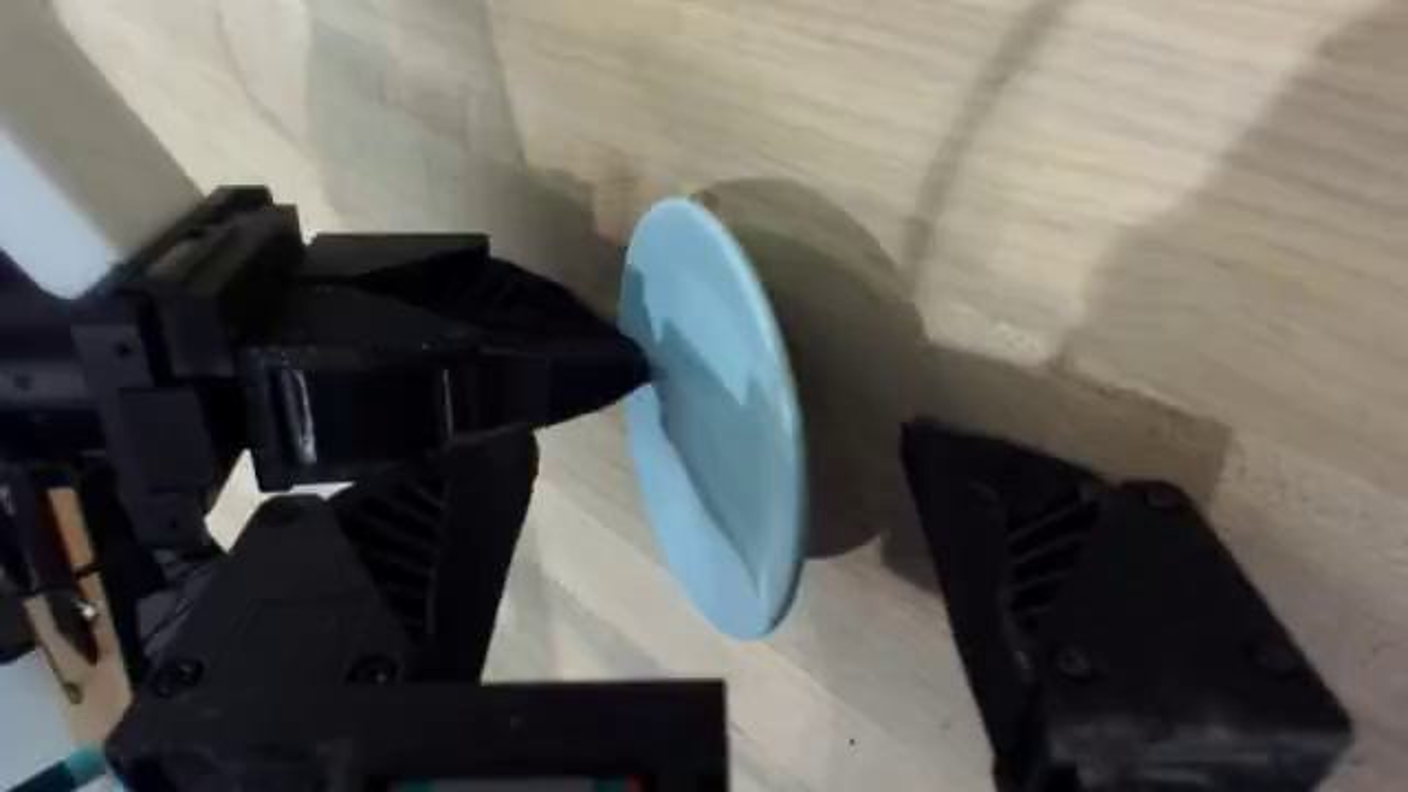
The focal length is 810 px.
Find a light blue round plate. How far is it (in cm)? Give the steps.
Pixel: (711, 416)
Edge pixels: (690, 200), (738, 635)
Size in pixels = √((738 − 690)² + (635 − 200)²) = 438 px
Actual size ≈ 10.8 cm
Distance = focal length × actual size ÷ size in pixels = 810 × 10.8 ÷ 438 = 20.0 cm
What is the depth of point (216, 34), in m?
0.351
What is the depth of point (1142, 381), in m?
0.168
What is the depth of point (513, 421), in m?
0.207
